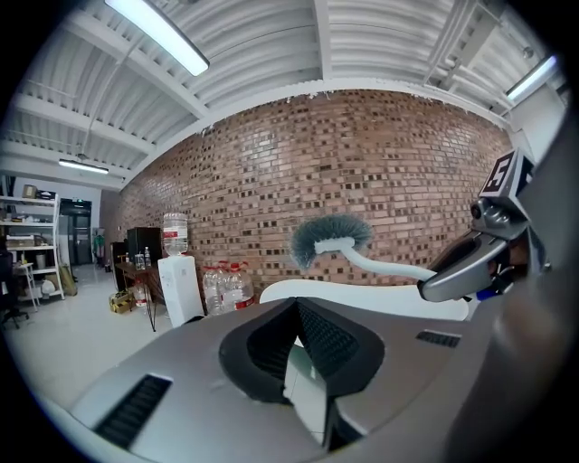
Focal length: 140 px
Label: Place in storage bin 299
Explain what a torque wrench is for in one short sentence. A torque wrench tightens a bolt or nut to a set amount of torque.
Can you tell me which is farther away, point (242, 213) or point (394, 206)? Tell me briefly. Point (242, 213) sits farther back.
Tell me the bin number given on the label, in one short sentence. The label gives bin number 299.
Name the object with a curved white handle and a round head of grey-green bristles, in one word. Brush
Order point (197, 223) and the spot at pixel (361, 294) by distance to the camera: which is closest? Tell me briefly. That's the spot at pixel (361, 294).
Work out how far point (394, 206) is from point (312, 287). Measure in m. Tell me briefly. ~0.944 metres
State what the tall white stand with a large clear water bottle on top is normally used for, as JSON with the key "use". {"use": "dispensing drinking water"}
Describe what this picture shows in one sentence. A wide-angle view from a gripper shows a white-handled bristle brush in front of a brick wall, in a room with shelves, water bottles and a white corrugated ceiling.
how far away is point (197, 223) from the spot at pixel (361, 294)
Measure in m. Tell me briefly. They're about 1.776 metres apart.
